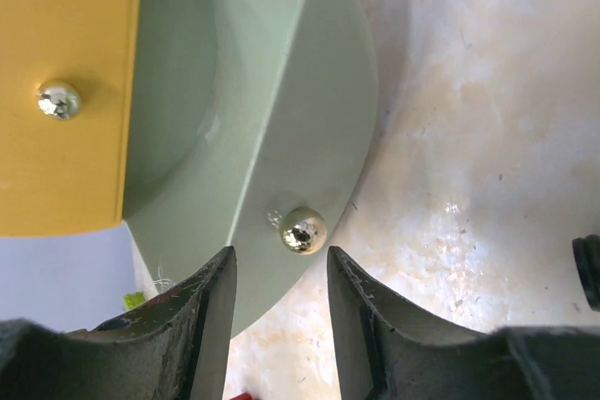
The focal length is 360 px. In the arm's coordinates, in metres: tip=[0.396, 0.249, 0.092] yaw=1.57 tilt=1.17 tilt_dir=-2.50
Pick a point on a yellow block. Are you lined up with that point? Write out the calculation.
Yellow block: pixel (36, 41)
Going straight down, the gripper lands at: (396, 239)
Error right in the picture ≈ -0.113 m
Error up in the picture ≈ 0.103 m
Picture right, in the arm's axes = (cos(yaw), sin(yaw)) = (cos(1.57), sin(1.57)) = (0.001, 1.000)
Picture up, in the arm's axes = (-sin(yaw), cos(yaw)) = (-1.000, 0.001)
Move = error right · picture right + error up · picture up = -0.113 · (0.001, 1.000) + 0.103 · (-1.000, 0.001) = (-0.103, -0.113) m
Target = tip + move = (0.396, 0.249) + (-0.103, -0.113) = (0.293, 0.136) m
Length of the move = √((-0.103)² + (-0.113)²) = 0.153 m
Lined up (within 0.02 m)? 0.153 ≥ 0.02, so no
